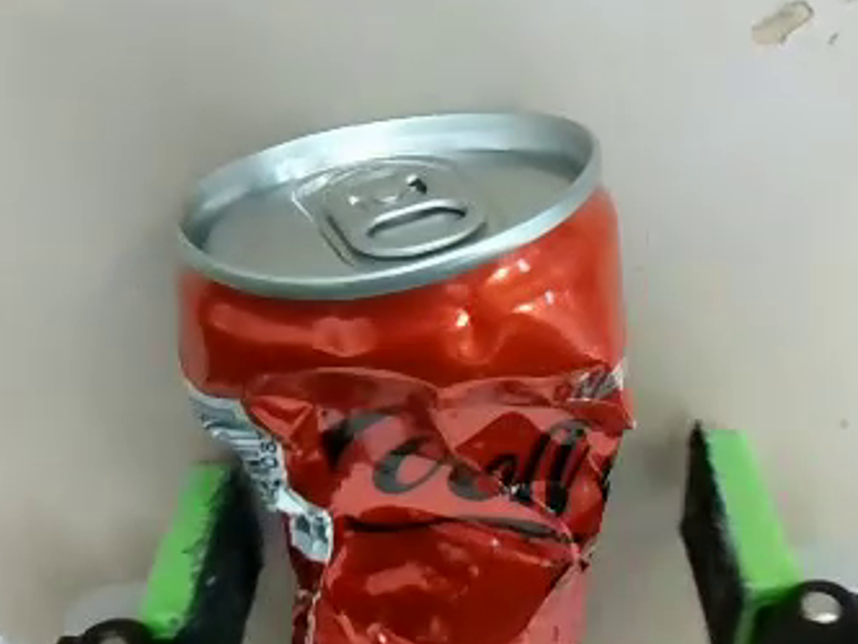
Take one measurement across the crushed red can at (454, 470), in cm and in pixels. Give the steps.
Physical size: about 4.1 cm
Edge pixels: (255, 487), (615, 458)
Size in pixels = sqrt((615 - 255)^2 + (487 - 458)^2) = 361 px
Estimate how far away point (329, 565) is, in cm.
9.9
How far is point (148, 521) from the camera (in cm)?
15.5
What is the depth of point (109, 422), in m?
0.150
